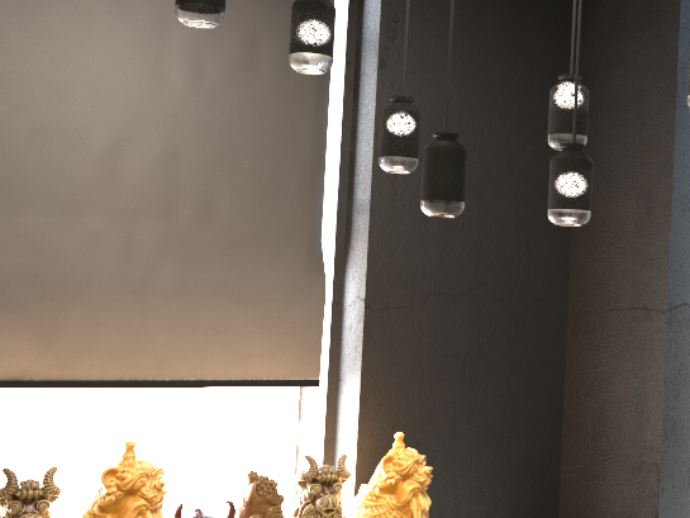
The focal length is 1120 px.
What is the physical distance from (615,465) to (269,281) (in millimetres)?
1749

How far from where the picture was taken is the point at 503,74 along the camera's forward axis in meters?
5.14

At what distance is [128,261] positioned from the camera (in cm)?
457

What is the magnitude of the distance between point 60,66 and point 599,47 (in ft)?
7.99

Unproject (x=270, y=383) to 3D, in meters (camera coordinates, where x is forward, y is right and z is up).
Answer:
(4.86, -0.31, -0.53)

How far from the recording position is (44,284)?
14.5 ft

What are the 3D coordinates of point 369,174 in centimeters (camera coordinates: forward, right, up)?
(484, 11, 37)

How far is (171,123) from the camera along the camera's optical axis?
4.65 metres

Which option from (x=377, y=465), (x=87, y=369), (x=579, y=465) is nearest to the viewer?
(x=87, y=369)

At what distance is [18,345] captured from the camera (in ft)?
14.4

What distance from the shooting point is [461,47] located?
5.03m

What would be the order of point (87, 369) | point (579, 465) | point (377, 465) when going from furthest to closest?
point (579, 465) → point (377, 465) → point (87, 369)

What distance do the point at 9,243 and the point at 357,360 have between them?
1.48 meters

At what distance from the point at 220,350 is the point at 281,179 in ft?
2.53

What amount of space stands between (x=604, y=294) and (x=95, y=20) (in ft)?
8.20

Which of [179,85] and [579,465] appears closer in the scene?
[179,85]

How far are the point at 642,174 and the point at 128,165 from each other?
221 centimetres

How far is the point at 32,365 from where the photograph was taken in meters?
4.42

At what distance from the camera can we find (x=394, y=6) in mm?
4869

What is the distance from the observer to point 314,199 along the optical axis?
496cm

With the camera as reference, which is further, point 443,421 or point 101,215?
point 443,421

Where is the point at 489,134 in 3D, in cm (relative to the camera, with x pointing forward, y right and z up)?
(510, 66, 57)
